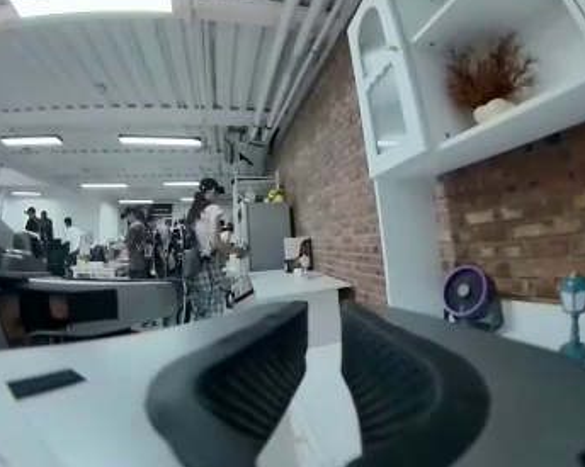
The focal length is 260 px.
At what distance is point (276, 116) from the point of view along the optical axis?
2.86 m

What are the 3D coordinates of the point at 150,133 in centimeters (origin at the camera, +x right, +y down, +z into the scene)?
(-226.2, -145.8, 356.0)

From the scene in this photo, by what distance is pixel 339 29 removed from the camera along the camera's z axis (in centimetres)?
149.3

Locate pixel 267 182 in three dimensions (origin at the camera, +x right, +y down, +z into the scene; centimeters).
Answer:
(-35.4, -70.5, 354.8)

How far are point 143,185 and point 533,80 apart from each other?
16.735ft

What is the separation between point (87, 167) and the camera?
397.3 cm

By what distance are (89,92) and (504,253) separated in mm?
4182

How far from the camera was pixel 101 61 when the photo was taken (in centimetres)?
200.2

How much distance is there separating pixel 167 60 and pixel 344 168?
7.226 feet

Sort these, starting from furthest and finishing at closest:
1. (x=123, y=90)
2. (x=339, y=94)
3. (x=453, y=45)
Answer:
(x=123, y=90) → (x=339, y=94) → (x=453, y=45)

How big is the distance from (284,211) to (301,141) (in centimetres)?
88.0

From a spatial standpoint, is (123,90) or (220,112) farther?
(220,112)

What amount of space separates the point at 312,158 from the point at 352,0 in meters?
1.40

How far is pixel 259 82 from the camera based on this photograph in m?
2.68

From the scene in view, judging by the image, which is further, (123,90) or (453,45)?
(123,90)

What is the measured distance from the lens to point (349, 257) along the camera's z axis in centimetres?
175.5

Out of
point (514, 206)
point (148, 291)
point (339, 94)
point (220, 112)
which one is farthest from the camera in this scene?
point (220, 112)

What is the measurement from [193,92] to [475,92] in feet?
10.69

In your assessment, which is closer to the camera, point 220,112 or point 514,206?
point 514,206

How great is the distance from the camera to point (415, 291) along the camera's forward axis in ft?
2.71

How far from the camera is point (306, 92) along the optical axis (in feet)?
7.66

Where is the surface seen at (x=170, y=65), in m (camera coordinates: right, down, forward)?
(-1.367, -1.721, 2.241)

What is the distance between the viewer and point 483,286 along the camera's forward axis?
596 millimetres
